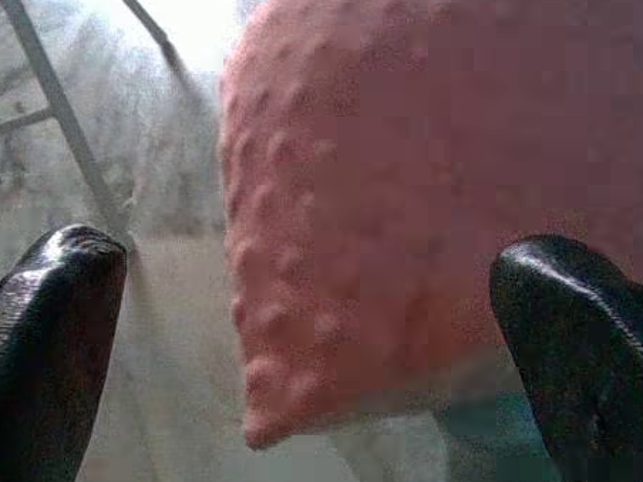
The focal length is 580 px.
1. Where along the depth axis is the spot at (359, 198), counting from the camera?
Around 18.0cm.
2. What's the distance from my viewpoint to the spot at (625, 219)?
The depth is 15.9cm.
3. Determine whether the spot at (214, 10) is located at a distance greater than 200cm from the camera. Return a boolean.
False
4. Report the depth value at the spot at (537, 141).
Close to 17.0cm.
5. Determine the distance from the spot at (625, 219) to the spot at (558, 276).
Estimated: 8.8cm.
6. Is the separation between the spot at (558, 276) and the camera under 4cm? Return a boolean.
False
